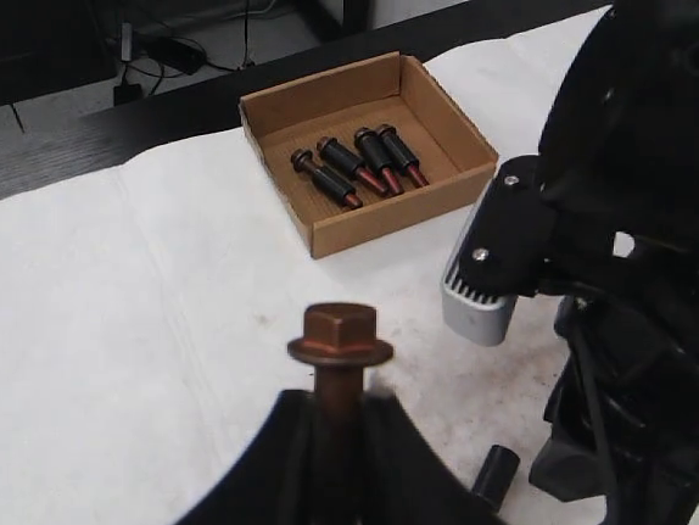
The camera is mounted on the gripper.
Where would the white cloth seen at (98, 295) land, bottom or top, once the image is given a quarter-turn clockwise? top
Would a gripper entering from the left border of the photo reach the white cloth seen at (98, 295) sooner than one entering from the right border? yes
